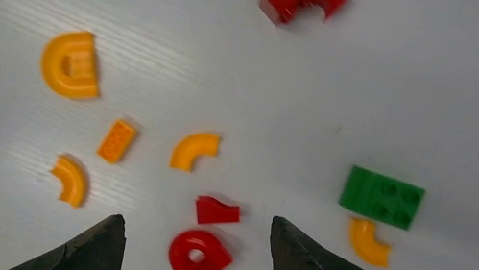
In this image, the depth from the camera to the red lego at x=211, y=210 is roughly 11 in.
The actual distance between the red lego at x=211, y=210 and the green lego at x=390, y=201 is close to 5 in.
